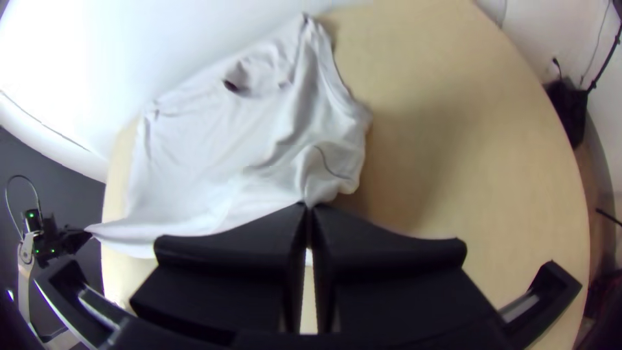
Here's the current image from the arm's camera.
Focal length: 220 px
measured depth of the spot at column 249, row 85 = 393 mm
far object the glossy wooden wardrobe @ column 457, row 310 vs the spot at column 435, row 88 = not in the image
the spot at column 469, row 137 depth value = 214 mm
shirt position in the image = column 194, row 148
